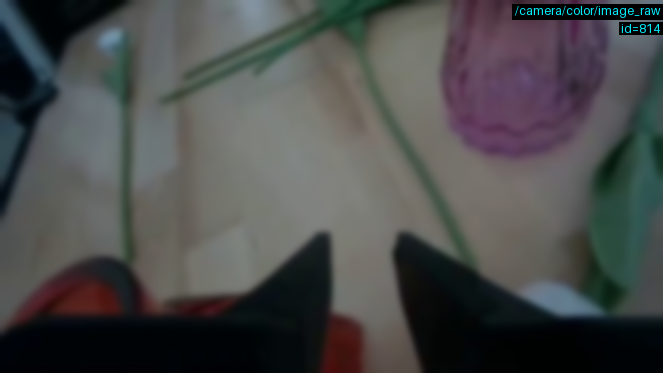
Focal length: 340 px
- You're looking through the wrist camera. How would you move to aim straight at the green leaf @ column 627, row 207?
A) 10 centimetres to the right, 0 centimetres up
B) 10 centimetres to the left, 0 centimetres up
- A) 10 centimetres to the right, 0 centimetres up
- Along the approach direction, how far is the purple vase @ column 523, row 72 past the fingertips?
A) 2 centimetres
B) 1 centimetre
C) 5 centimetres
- C) 5 centimetres
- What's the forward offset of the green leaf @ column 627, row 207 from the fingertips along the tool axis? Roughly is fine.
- 2 centimetres
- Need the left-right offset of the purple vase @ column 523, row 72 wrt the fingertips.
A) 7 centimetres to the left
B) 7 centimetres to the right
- B) 7 centimetres to the right
